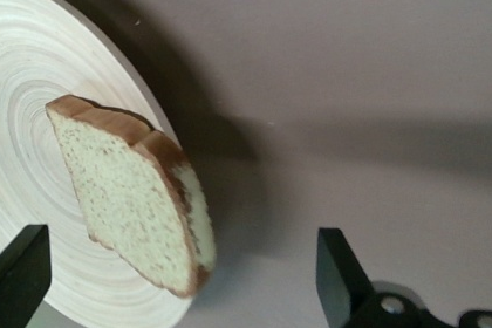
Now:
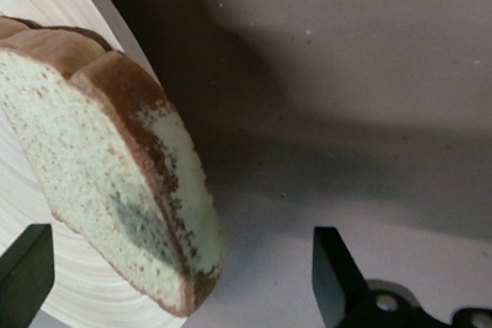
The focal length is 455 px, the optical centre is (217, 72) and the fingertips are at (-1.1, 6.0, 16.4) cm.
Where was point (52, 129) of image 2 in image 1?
[109, 174]
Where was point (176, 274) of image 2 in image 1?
[186, 267]
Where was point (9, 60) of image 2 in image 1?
[84, 128]
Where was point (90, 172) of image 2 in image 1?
[134, 203]
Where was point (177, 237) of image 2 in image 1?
[189, 241]
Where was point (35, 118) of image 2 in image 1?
[95, 167]
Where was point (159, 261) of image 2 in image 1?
[176, 259]
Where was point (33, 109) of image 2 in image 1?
[95, 161]
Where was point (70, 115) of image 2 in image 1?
[128, 167]
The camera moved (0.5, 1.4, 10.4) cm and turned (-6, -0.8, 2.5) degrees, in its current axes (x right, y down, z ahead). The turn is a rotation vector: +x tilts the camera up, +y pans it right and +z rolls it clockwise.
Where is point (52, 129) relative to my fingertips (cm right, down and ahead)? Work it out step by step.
Same point in image 1: (109, 174)
Lens distortion: small
Corrected for the turn = (109, 174) rotated by (6, 0.8, -2.5) degrees = (121, 129)
Parallax in x = 121 - 52 = 69 px
Pixels from centre = 121 - 217 = -96 px
Depth = (focal length * move right - pixels from centre * move ahead) / parallax = (455 * 0.5 - (-96) * 10.4) / 69 = (227.5 - (-998.4)) / 69 = 1225.9 / 69 = 17.8 cm
Right of the camera = (x - centre x) * depth / focal length = (52 - 217) * 17.8 / 455 = -6.5 cm
Down from the camera = (y - centre y) * depth / focal length = (129 - 72) * 17.8 / 455 = 2.2 cm
Offset = (right, down, depth) - fingertips = (-6.5, 2.2, 17.8) - (-1.1, 6.0, 16.4) = (-5.4, -3.8, 1.4) cm
Would closing now pinch that exact spot? no
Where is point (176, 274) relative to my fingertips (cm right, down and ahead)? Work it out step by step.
Same point in image 1: (186, 267)
Lens distortion: small
Corrected for the turn = (186, 267) rotated by (6, 0.8, -2.5) degrees = (201, 214)
Parallax in y = 214 - 274 = -60 px
Pixels from centre = 214 - 72 = 142 px
Depth = (focal length * move down - pixels from centre * move ahead) / parallax = (455 * 1.4 - 142 * 10.4) / (-60) = (637 - 1476.8) / (-60) = -839.8 / (-60) = 14.0 cm
Right of the camera = (x - centre x) * depth / focal length = (176 - 217) * 14.0 / 455 = -1.3 cm
Down from the camera = (y - centre y) * depth / focal length = (274 - 72) * 14.0 / 455 = 6.2 cm
Offset = (right, down, depth) - fingertips = (-1.3, 6.2, 14.0) - (-1.1, 6.0, 16.4) = (-0.2, 0.2, -2.4) cm
Would closing now pinch that exact spot? yes
